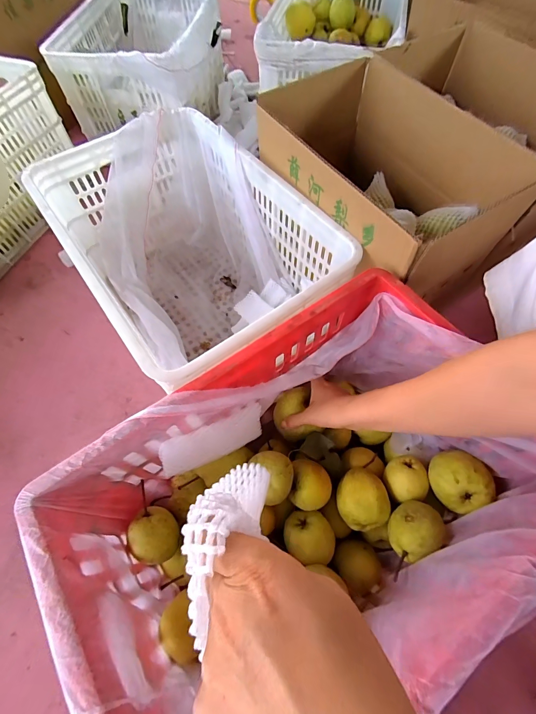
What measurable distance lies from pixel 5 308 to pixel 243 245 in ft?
1.926

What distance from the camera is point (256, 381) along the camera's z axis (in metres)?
0.437

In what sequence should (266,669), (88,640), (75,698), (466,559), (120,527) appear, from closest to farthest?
(266,669) < (75,698) < (88,640) < (466,559) < (120,527)

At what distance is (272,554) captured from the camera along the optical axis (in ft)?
0.508

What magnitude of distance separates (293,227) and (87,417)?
1.801 feet

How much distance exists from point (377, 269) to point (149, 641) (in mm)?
510

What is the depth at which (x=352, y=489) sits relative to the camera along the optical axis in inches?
18.38

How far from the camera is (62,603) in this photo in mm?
279

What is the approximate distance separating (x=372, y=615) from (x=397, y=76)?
0.780 metres

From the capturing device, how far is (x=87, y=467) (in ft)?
1.099

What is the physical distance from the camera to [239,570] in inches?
5.87

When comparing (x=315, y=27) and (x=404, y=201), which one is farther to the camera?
(x=315, y=27)

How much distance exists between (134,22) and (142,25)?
30 millimetres

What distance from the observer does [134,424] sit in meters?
0.344

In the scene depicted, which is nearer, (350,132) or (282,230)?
(282,230)

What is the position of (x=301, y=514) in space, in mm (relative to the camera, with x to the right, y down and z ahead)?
(49, 231, 479)

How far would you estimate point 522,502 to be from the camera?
1.131 ft

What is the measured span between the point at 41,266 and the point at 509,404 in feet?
3.271

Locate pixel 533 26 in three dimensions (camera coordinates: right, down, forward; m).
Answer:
(0.594, -0.740, 0.731)

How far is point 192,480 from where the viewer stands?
48.8 centimetres

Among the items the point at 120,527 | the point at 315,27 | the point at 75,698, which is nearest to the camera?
the point at 75,698

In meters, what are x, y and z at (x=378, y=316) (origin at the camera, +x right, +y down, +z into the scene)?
(0.154, -0.056, 0.454)

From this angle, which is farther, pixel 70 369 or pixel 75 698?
pixel 70 369
